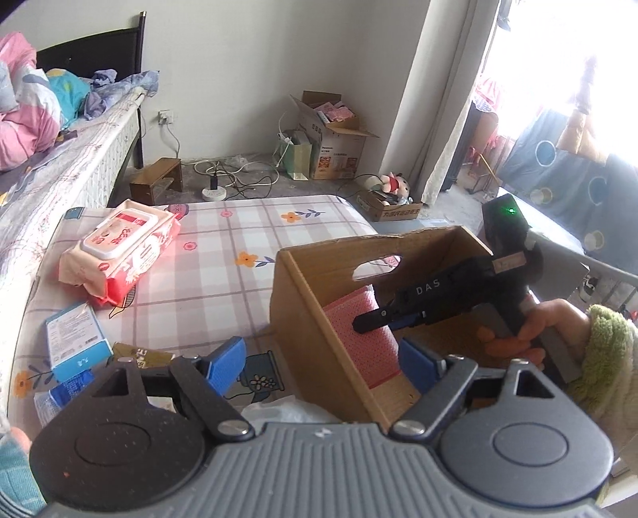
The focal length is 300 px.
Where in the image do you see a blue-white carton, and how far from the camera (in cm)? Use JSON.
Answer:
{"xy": [76, 343], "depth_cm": 21.7}

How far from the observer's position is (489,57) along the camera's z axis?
188.3 centimetres

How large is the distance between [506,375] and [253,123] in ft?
6.419

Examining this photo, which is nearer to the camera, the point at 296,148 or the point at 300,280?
the point at 300,280

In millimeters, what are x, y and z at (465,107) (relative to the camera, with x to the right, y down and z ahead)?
(766, -888, 1293)

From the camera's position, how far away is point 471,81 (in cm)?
118.4

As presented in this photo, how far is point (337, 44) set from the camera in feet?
4.874

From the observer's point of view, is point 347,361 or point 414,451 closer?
point 414,451

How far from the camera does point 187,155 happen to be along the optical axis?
1.659 metres

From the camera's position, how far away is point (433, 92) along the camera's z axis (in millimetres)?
1342

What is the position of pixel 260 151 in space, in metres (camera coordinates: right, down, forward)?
(-0.414, -0.806, 1.844)

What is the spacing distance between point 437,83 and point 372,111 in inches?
16.89

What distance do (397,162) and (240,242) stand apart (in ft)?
4.628

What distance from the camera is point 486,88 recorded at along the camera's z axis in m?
1.918

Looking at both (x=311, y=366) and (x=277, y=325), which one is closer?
(x=311, y=366)

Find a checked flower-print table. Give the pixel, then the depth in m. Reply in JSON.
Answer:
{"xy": [223, 255], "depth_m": 0.434}

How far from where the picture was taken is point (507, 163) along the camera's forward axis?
6.739 ft

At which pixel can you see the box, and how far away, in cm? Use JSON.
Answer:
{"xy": [303, 319], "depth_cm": 25.5}

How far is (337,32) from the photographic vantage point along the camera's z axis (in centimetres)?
141.9

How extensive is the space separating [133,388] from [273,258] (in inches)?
15.22
